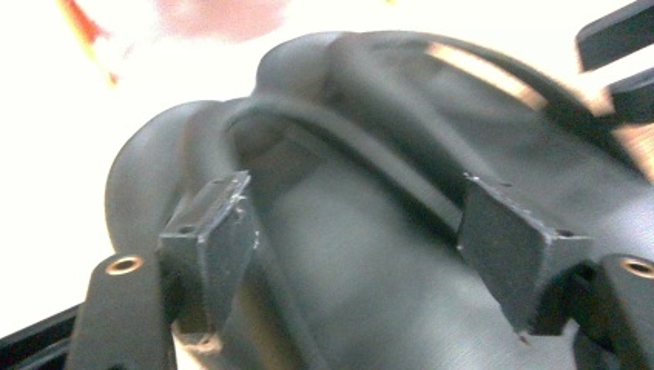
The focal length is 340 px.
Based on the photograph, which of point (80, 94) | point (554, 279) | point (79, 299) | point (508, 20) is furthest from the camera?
point (508, 20)

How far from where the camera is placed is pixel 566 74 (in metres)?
0.250

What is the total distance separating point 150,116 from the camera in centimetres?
22.6

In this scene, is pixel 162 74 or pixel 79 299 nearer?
pixel 79 299

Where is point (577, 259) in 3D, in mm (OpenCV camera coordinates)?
(53, 16, 70)

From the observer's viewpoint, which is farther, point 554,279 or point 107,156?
point 107,156

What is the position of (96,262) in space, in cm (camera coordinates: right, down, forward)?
(-12.0, 4.0, 17.2)

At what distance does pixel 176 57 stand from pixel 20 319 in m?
0.198

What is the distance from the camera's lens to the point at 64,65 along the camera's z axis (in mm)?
275

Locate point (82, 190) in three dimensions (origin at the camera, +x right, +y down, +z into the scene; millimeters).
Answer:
(-147, 3, 199)

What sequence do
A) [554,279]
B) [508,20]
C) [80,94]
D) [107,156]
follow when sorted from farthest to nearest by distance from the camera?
[508,20] > [80,94] > [107,156] > [554,279]

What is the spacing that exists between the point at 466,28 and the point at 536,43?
5.7 cm

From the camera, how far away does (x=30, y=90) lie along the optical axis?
0.256 metres

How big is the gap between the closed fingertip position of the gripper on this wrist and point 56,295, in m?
0.158

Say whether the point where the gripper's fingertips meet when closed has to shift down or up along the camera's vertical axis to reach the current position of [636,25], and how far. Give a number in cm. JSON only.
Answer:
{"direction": "up", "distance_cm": 8.5}

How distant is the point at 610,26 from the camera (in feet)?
0.542

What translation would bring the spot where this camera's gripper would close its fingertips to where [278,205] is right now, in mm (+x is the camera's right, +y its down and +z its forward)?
(-36, 4, 66)

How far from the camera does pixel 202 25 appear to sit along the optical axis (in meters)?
0.292

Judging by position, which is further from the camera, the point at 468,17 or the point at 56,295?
the point at 468,17

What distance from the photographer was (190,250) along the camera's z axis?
7.0cm

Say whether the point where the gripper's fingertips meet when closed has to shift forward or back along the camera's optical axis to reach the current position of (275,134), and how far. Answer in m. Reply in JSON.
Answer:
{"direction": "forward", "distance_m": 0.087}

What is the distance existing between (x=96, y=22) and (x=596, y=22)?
1.230ft

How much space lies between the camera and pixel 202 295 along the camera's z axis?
0.072 m

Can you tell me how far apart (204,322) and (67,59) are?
12.32 inches

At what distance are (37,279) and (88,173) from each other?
0.222 feet

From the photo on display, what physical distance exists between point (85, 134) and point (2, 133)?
2.32 inches

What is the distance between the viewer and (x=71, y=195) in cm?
19.7
